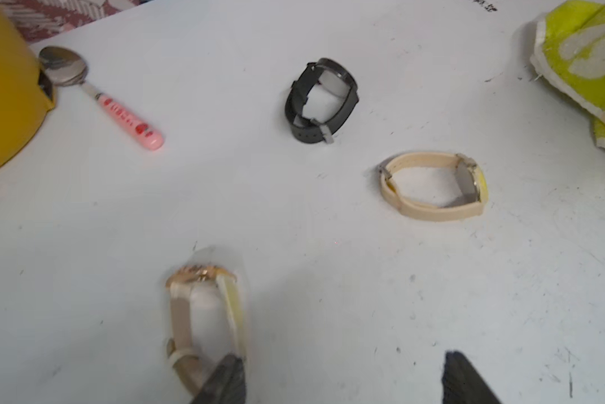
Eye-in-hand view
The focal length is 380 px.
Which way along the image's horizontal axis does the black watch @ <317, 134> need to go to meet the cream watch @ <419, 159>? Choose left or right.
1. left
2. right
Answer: 2.
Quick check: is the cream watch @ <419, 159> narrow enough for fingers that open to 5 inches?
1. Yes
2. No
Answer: 1.
